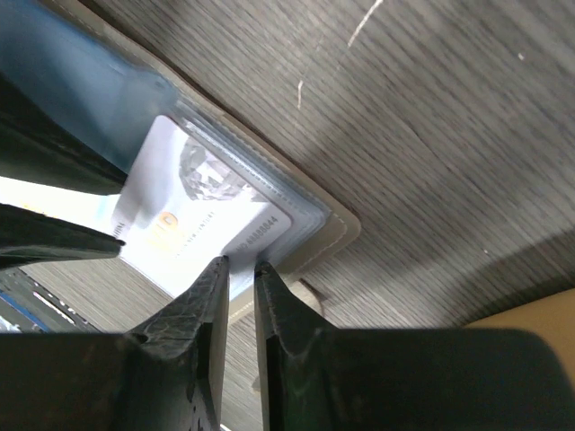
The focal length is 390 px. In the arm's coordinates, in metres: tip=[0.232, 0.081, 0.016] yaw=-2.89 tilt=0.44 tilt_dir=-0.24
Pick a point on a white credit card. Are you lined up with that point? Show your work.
White credit card: at (192, 215)
Going straight down, the gripper lands at: (242, 263)
Gap right in the image ≈ -0.019 m
Gap up in the image ≈ 0.019 m
Image right, in the arm's axes = (cos(yaw), sin(yaw)) = (cos(-2.89), sin(-2.89)) = (-0.969, -0.249)
Image up, in the arm's axes = (-sin(yaw), cos(yaw)) = (0.249, -0.969)
Move = gap right · image right + gap up · image up = -0.019 · (-0.969, -0.249) + 0.019 · (0.249, -0.969) = (0.023, -0.014) m
Target = tip + move = (0.232, 0.081) + (0.023, -0.014) = (0.255, 0.067) m
Length of the move = √(0.023² + (-0.014)²) = 0.027 m
Lined up (within 0.02 m)? 0.027 ≥ 0.02, so no
